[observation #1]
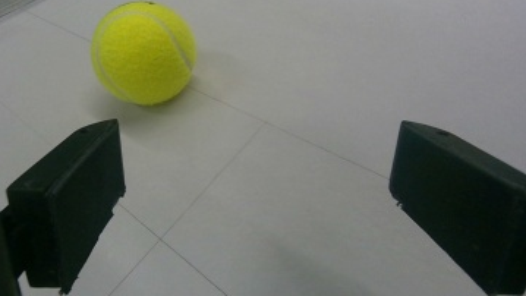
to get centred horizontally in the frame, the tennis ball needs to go right.
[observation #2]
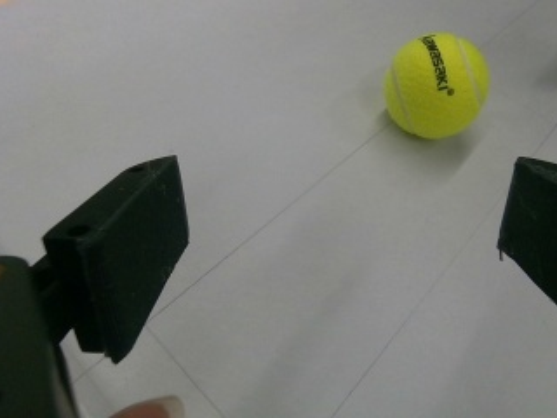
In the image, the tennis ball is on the right.
